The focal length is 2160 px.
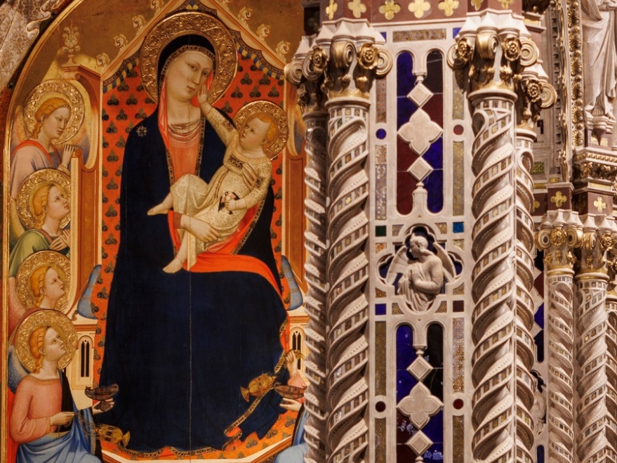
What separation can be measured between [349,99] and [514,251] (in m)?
1.12

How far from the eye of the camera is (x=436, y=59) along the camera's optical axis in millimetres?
10784

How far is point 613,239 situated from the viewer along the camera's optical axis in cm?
1722

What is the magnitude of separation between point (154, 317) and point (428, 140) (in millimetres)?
5917

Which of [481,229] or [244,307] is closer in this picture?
[481,229]

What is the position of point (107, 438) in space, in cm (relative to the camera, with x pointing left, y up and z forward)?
(149, -154, 1616)

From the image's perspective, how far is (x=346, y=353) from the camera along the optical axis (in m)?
10.5

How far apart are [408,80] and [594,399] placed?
6649 mm

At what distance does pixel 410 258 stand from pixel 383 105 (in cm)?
80

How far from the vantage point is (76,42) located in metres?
16.8

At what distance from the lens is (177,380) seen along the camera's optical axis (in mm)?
16019

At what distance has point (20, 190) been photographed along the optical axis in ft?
54.9

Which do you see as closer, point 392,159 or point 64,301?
point 392,159

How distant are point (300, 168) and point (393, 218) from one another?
5.53 m

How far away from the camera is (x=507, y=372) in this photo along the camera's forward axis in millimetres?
10356

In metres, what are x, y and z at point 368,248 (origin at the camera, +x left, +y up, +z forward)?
(-0.29, -0.08, 10.62)

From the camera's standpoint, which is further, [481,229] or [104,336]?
[104,336]

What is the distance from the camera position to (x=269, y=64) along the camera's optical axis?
644 inches

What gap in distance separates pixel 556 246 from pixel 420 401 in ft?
22.4

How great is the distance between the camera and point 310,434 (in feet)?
35.9

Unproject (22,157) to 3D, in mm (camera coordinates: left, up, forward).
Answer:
(2197, 564, 16817)
